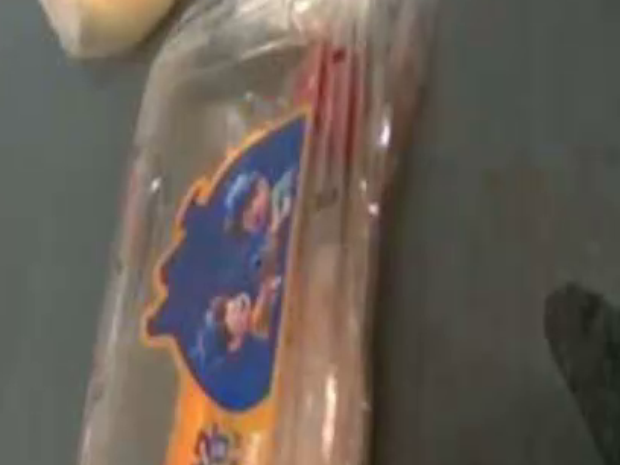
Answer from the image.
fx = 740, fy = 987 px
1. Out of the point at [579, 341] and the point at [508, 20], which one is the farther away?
point at [508, 20]
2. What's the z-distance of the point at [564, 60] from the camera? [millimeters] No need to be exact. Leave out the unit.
206
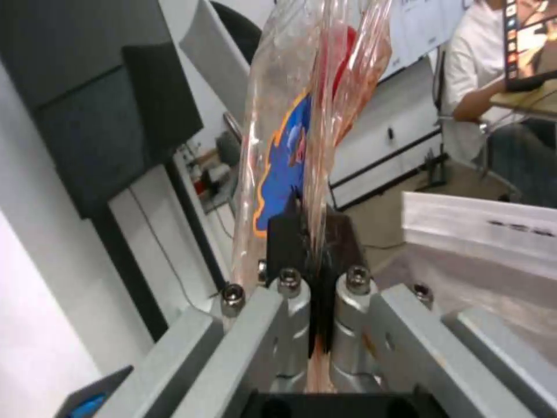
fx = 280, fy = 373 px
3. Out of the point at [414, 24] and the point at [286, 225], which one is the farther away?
point at [414, 24]
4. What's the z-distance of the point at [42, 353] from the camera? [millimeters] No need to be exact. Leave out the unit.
715
